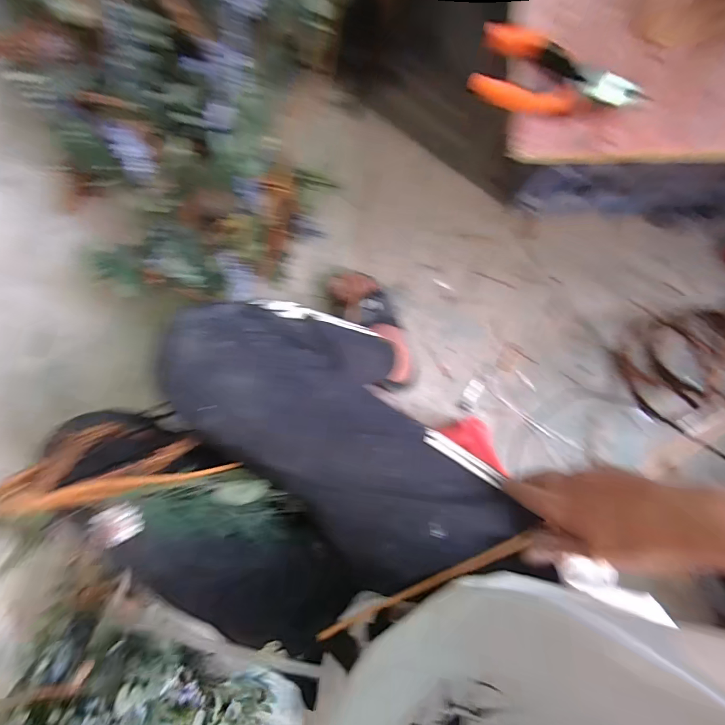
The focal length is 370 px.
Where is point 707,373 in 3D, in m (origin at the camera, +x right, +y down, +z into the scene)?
(0.614, 0.020, 0.658)

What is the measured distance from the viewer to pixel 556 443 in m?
0.80

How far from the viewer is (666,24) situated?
368 millimetres

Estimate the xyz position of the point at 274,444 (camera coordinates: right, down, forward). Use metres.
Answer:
(-0.078, 0.072, 0.328)

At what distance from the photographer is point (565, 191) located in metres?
0.69

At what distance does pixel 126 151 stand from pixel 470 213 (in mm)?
669

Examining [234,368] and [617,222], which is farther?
[617,222]

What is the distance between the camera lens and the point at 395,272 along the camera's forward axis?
80.3 cm

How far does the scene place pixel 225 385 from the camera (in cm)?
31.6

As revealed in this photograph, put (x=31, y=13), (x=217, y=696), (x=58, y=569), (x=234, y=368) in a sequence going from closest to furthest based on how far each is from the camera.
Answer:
1. (x=234, y=368)
2. (x=31, y=13)
3. (x=217, y=696)
4. (x=58, y=569)

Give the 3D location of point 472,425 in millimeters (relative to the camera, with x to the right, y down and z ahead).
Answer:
(232, 133, 776)

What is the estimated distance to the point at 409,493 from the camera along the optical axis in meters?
0.34

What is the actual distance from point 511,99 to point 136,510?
476 millimetres

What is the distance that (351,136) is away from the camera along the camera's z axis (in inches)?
32.41

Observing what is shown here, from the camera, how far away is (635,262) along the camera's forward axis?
798 mm

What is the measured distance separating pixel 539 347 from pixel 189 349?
0.73m

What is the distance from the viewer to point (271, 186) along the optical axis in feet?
1.99

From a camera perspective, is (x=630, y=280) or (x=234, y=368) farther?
(x=630, y=280)

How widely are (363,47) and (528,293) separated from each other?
59.7cm

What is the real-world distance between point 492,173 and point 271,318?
2.237 feet

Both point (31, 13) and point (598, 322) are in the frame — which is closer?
point (31, 13)

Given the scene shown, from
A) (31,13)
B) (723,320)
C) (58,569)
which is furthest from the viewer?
(58,569)

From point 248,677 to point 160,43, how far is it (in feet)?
3.99
